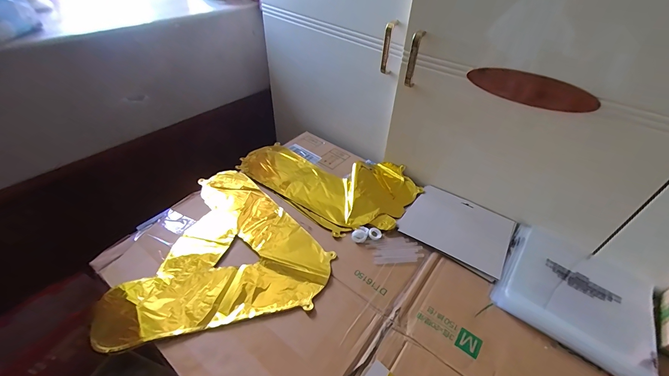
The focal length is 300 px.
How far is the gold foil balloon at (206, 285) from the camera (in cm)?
55.7
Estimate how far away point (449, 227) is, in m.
0.61
